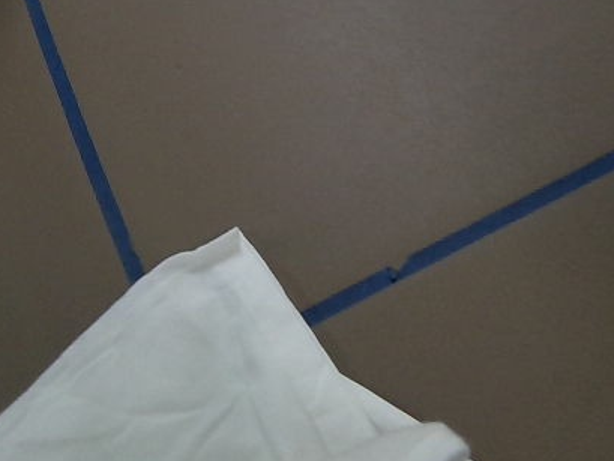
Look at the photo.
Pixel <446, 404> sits 34 cm from the camera.
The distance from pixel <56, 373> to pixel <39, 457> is 4 cm.
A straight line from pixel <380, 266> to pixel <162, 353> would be 12 cm long.
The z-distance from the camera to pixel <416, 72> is 42 cm.
